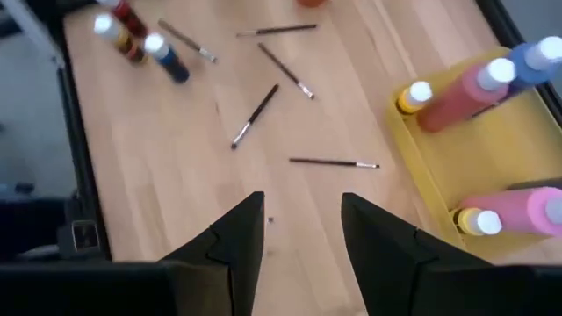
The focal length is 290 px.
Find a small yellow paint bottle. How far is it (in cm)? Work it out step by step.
Location: (416, 96)
Edges: (400, 112), (428, 83)
Size in pixels = sqrt((428 - 400)^2 + (112 - 83)^2) = 40 px
Actual size ≈ 5.2 cm
Distance = focal length * actual size / size in pixels = 290 * 5.2 / 40 = 37.7 cm
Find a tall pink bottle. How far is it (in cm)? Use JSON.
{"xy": [528, 209], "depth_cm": 29.6}
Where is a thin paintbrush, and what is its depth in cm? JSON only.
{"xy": [266, 51], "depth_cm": 49.4}
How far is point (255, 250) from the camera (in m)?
0.083
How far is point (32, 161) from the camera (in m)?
1.389
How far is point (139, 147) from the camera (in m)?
0.479
